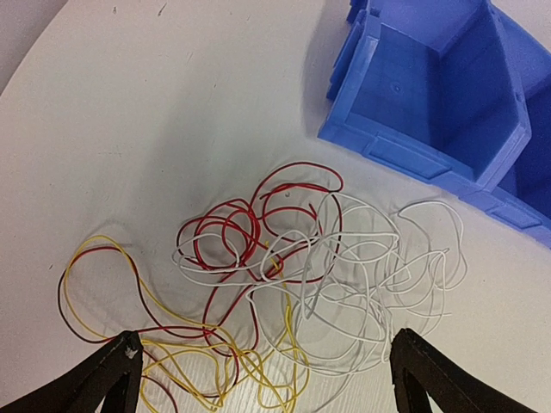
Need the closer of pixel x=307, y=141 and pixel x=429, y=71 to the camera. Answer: Pixel x=307, y=141.
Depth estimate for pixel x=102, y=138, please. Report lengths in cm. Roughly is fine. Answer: 23cm.
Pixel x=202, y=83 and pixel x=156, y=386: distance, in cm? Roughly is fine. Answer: 27cm.
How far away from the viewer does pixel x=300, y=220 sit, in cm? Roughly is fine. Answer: 24cm.
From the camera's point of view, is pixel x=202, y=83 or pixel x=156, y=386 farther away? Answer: Pixel x=202, y=83.
